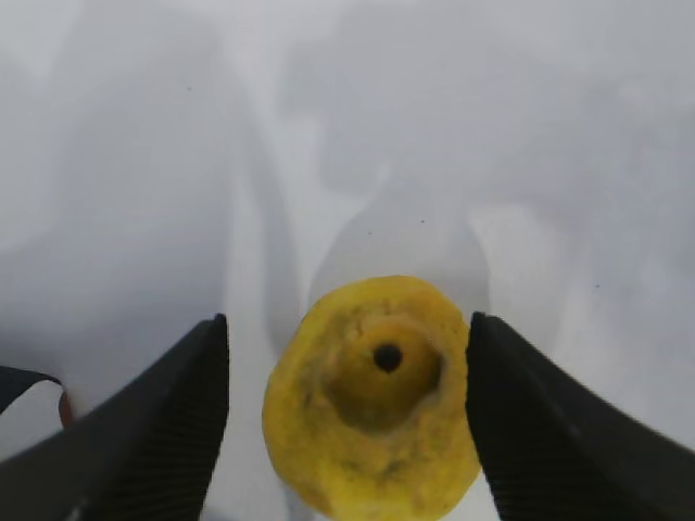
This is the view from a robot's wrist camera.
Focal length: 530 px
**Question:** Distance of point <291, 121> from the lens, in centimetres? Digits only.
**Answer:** 22.6

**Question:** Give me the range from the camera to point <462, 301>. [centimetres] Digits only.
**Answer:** 20.1

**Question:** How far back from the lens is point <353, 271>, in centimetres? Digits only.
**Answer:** 21.1

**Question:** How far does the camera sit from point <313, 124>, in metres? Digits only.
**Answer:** 0.224

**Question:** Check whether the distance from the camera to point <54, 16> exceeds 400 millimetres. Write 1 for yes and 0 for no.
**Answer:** 0

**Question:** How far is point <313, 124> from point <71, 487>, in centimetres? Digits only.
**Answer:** 18.0

